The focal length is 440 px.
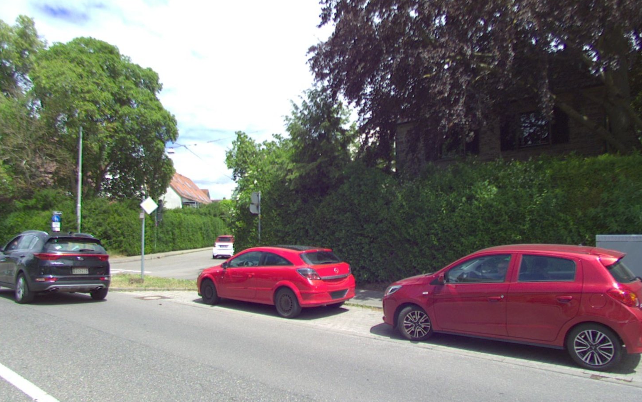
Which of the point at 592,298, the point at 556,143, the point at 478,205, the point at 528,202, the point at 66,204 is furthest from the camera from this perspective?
the point at 66,204

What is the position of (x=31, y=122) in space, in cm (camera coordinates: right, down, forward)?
(-2086, -543, 3165)

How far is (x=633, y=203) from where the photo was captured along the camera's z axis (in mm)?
8676

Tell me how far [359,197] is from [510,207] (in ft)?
13.8

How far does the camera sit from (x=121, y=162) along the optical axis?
31.4 meters

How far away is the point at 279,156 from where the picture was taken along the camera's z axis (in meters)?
16.3

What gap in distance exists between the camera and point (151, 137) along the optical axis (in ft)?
104

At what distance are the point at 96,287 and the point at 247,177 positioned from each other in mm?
8504

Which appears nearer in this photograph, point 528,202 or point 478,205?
point 528,202

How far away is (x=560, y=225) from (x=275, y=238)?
8.56m

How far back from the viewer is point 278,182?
1568 centimetres

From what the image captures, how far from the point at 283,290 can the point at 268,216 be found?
6.74 meters

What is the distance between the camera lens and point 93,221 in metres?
29.2

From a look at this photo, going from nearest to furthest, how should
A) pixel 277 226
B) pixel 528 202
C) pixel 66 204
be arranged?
pixel 528 202
pixel 277 226
pixel 66 204

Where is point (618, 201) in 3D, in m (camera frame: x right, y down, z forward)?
(5.99, 0.01, 9.11)

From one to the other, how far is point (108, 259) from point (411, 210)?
7.52 meters

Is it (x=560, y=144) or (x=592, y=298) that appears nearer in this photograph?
(x=592, y=298)

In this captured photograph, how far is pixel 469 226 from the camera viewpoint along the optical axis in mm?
10774

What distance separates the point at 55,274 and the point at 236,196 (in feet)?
28.4

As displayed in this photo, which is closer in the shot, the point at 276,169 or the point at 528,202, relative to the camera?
the point at 528,202

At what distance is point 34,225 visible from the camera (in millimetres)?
27313

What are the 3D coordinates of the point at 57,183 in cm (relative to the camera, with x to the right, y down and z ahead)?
(-2168, -141, 3602)

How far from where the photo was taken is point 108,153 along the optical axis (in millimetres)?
31748
